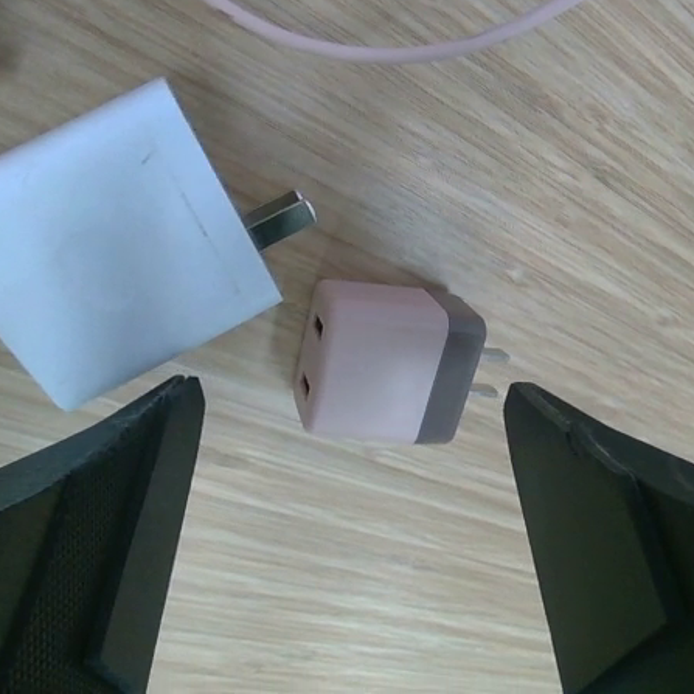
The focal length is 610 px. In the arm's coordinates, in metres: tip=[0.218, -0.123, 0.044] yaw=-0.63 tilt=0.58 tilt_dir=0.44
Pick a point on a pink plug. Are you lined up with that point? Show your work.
Pink plug: pixel (390, 356)
Spot straight below the gripper: (341, 381)
Gap right in the picture ≈ 0.013 m
Gap up in the picture ≈ 0.006 m
Picture right, in the arm's axes = (cos(yaw), sin(yaw)) = (cos(-0.63), sin(-0.63)) = (0.808, -0.589)
Picture up, in the arm's axes = (-sin(yaw), cos(yaw)) = (0.589, 0.808)
Move = gap right × picture right + gap up × picture up = 0.013 × (0.808, -0.589) + 0.006 × (0.589, 0.808) = (0.014, -0.003) m
Goal = tip + move = (0.218, -0.123) + (0.014, -0.003) = (0.232, -0.126) m
Distance to move = √(0.014² + (-0.003)²) = 0.014 m
Lined up (within 0.02 m)? 0.014 < 0.02, so yes
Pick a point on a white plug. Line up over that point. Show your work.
White plug: pixel (97, 242)
Spot straight below the gripper: (341, 381)
Gap right in the picture ≈ -0.053 m
Gap up in the picture ≈ 0.042 m
Picture right, in the arm's axes = (cos(yaw), sin(yaw)) = (cos(-0.63), sin(-0.63)) = (0.808, -0.589)
Picture up, in the arm's axes = (-sin(yaw), cos(yaw)) = (0.589, 0.808)
Move = gap right × picture right + gap up × picture up = -0.053 × (0.808, -0.589) + 0.042 × (0.589, 0.808) = (-0.018, 0.065) m
Goal = tip + move = (0.218, -0.123) + (-0.018, 0.065) = (0.200, -0.058) m
Distance to move = √((-0.018)² + 0.065²) = 0.067 m
Already lined up (within 0.02 m)? 0.067 ≥ 0.02, so no
